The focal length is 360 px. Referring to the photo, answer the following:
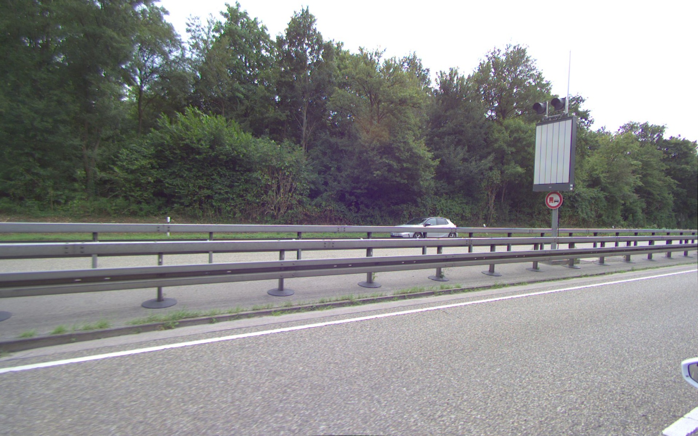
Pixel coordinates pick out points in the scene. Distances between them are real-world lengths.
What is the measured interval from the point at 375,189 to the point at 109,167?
18201 millimetres

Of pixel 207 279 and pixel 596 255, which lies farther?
pixel 596 255

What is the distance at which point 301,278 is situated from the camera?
7.62m

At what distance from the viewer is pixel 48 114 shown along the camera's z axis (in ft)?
59.9

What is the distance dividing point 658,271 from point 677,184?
7720 centimetres

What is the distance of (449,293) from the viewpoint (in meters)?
7.48

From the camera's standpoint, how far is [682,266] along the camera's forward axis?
41.4ft

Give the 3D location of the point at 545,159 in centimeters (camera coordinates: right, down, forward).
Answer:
(676, -206, 1250)

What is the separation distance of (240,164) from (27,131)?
34.6ft

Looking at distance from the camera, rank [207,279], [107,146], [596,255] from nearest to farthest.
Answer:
1. [207,279]
2. [596,255]
3. [107,146]

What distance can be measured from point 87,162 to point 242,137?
8514 millimetres

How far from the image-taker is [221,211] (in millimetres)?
22897

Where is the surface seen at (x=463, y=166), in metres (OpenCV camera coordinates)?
(10.31, -4.79, 33.09)

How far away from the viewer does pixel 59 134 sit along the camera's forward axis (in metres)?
18.3

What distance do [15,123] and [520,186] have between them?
126 ft

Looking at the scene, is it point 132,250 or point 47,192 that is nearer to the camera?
point 132,250

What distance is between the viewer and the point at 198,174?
22.1 meters

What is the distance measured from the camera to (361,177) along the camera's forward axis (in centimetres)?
2720

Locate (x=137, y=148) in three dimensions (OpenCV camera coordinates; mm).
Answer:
(-13293, -4309, 22222)

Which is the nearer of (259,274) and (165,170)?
(259,274)

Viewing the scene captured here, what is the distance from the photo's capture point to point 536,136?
12800 mm

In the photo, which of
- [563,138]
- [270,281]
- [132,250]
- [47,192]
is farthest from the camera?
[47,192]

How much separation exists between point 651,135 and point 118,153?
84344 millimetres
